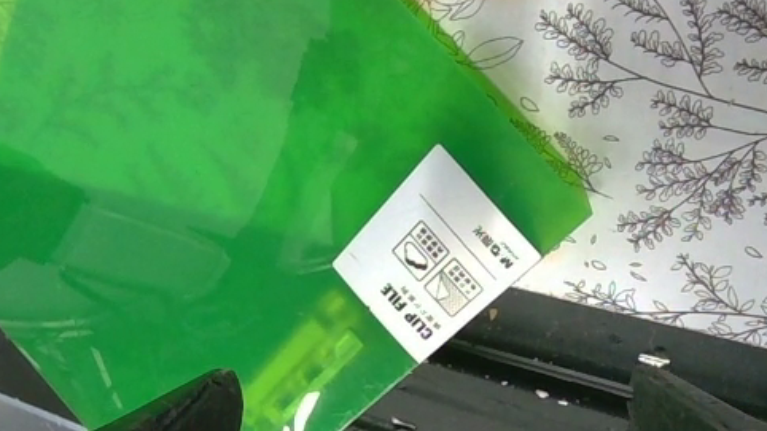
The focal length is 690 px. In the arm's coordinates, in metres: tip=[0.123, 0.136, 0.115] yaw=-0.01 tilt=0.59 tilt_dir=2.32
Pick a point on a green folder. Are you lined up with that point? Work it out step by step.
Green folder: pixel (218, 85)
Where the gripper would land: (558, 235)
Error right in the picture ≈ -0.145 m
Error up in the picture ≈ 0.038 m
Picture right, in the arm's axes = (cos(yaw), sin(yaw)) = (cos(-0.01), sin(-0.01)) = (1.000, -0.010)
Picture up, in the arm's axes = (-sin(yaw), cos(yaw)) = (0.010, 1.000)
Move = error right × picture right + error up × picture up = -0.145 × (1.000, -0.010) + 0.038 × (0.010, 1.000) = (-0.145, 0.039) m
New position = tip + move = (0.123, 0.136) + (-0.145, 0.039) = (-0.022, 0.175) m
Distance to move = √((-0.145)² + 0.039²) = 0.150 m
Lined up (within 0.02 m)? 0.150 ≥ 0.02, so no
